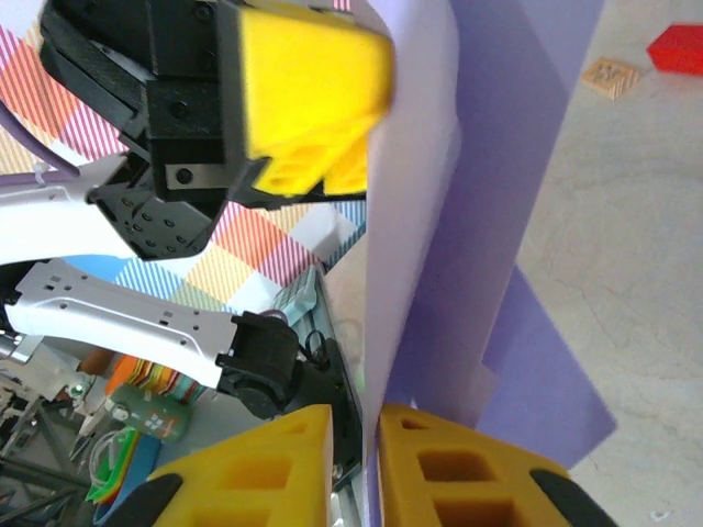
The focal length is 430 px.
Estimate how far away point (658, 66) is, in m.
0.41
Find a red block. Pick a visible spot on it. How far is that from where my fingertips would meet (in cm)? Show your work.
Where the fingertips would meet: at (353, 427), depth ≈ 9.3 cm
Red block: at (674, 52), depth ≈ 37.7 cm
Ahead = object depth - fingertip depth = 37.7 - 9.3 = 28.4 cm
Right of the fingertips ≈ 28.8 cm
Down from the fingertips ≈ -22.3 cm
Distance = √(ahead² + right² + down²) = √(28.4² + 28.8² + (-22.3)²) = 46.2 cm
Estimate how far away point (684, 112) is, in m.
0.37
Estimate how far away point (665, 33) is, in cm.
39.2
